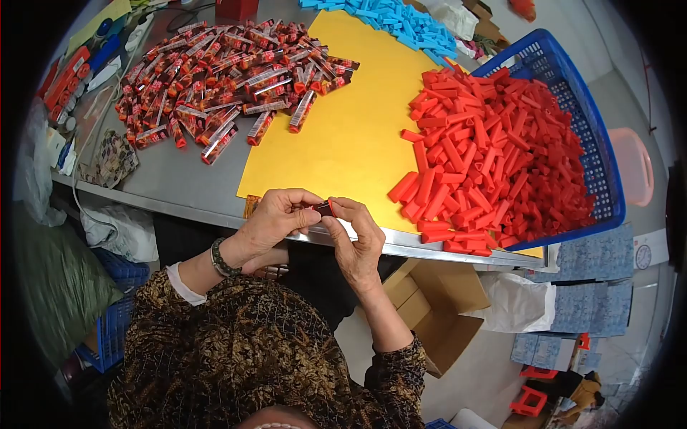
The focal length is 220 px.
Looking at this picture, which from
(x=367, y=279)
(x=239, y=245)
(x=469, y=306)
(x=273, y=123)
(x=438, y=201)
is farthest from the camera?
(x=469, y=306)

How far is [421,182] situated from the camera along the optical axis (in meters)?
0.443

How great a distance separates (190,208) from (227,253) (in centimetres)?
13.4

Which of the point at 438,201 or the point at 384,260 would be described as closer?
the point at 438,201

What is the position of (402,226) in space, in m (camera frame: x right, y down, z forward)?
(0.108, 0.020, 0.437)

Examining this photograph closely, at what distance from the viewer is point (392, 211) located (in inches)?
17.12

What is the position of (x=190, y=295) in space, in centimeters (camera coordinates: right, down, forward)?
(-21.2, 10.5, 22.6)

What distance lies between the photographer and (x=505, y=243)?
0.470 m

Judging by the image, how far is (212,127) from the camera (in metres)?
0.305

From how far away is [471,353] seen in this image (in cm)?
109.3

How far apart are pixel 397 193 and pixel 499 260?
0.364 metres

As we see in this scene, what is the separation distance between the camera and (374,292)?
0.971 ft

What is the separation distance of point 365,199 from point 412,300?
840mm

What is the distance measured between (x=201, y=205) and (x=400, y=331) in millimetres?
387

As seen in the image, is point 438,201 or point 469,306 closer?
point 438,201

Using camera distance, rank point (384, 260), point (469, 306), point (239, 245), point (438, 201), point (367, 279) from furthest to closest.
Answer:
1. point (469, 306)
2. point (384, 260)
3. point (438, 201)
4. point (367, 279)
5. point (239, 245)

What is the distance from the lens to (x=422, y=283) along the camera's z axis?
3.411 ft

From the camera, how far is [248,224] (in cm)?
25.1

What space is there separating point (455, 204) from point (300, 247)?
0.402 metres

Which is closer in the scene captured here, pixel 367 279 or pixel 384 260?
pixel 367 279

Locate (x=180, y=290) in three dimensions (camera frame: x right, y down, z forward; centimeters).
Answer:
(-22.0, 9.6, 21.5)

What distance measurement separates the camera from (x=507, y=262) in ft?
1.677

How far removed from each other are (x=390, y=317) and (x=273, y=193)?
0.801 feet
